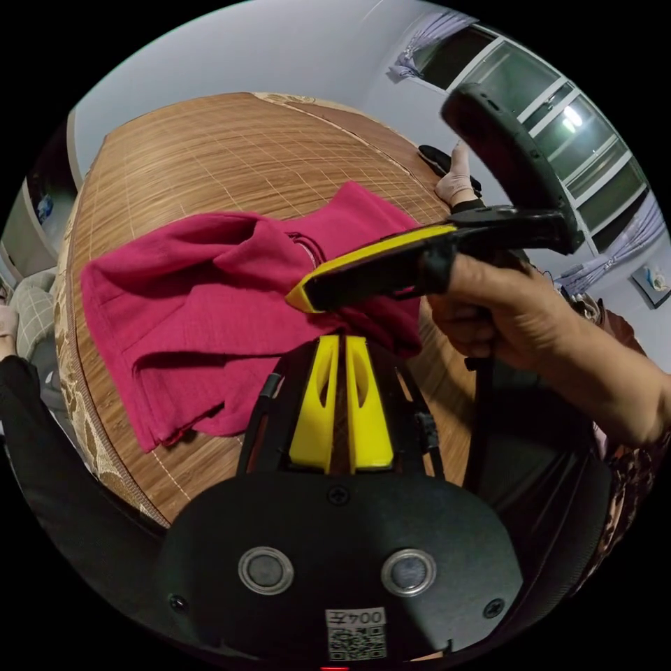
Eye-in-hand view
### Which is more close to camera, pixel (294, 173) or pixel (464, 203)?
Pixel (294, 173)

### In the actual world, pixel (236, 182) is how far from pixel (294, 173) (cm)?
13.0 cm

### In terms of distance to the camera, which is greater: pixel (419, 177) or pixel (236, 182)?
Pixel (419, 177)

